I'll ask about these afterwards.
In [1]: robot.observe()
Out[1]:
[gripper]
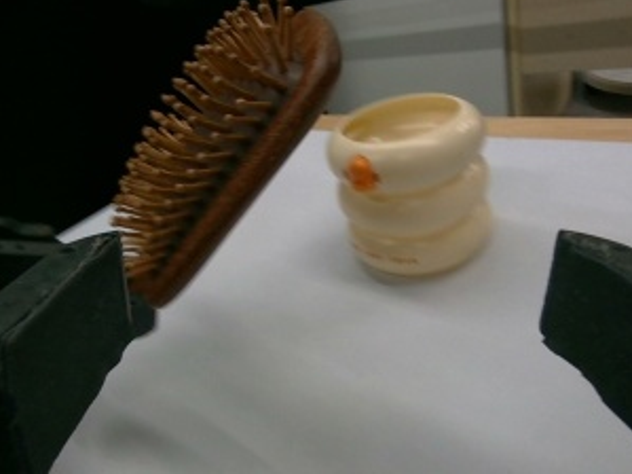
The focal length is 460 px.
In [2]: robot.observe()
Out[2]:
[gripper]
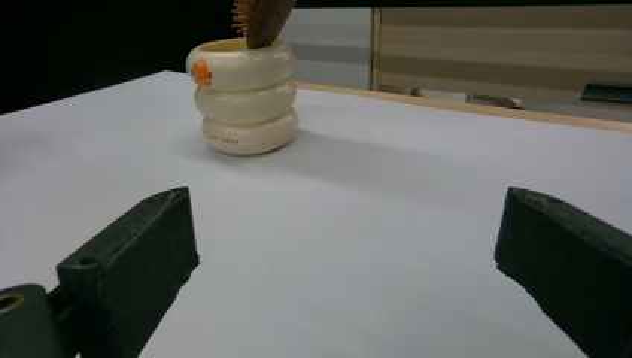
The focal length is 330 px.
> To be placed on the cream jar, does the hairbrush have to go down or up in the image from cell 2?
down
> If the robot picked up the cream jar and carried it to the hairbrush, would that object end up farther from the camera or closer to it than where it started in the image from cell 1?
closer
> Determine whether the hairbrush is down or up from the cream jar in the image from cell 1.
up
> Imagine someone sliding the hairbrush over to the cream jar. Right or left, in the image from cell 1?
right
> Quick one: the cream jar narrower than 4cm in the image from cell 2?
no
